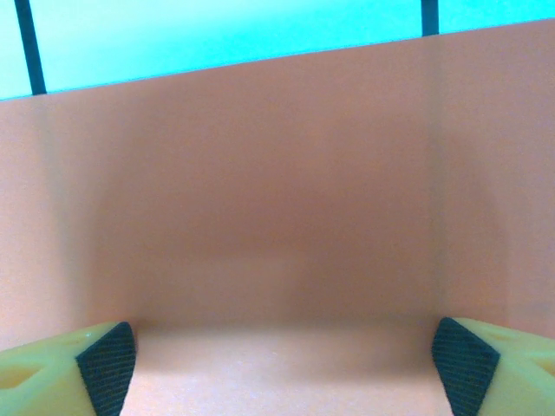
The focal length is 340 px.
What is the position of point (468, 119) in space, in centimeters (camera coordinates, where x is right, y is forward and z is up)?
(4.8, 8.4, 2.3)

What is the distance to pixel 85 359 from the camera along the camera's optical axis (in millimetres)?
73

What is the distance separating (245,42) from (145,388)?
0.331 feet

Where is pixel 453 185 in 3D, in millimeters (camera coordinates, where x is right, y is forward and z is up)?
(45, 87, 7)

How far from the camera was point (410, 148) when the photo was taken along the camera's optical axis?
3.39 inches

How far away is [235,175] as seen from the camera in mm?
90

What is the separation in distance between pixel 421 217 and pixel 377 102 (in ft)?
0.103

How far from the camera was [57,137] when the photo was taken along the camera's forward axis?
9.0cm

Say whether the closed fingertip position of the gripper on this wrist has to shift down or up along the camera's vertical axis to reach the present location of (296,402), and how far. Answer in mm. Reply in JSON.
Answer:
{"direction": "down", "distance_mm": 21}

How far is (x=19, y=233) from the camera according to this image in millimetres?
95

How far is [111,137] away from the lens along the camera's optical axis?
90mm

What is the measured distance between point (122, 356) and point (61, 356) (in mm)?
20

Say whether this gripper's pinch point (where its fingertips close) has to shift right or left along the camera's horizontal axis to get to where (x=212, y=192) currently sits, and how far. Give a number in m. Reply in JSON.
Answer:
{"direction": "left", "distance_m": 0.019}

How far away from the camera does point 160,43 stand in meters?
0.085

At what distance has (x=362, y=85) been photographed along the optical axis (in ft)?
0.277

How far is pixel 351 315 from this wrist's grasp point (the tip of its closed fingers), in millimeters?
19

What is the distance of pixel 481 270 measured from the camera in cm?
9.0

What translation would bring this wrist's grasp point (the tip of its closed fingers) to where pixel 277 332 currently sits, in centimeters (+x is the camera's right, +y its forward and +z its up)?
(-0.2, 0.3, 0.1)

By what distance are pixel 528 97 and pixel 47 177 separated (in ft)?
0.412

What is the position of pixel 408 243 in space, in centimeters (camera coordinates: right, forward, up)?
(3.5, 9.0, -0.9)

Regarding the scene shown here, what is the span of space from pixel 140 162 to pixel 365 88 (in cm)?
6.1
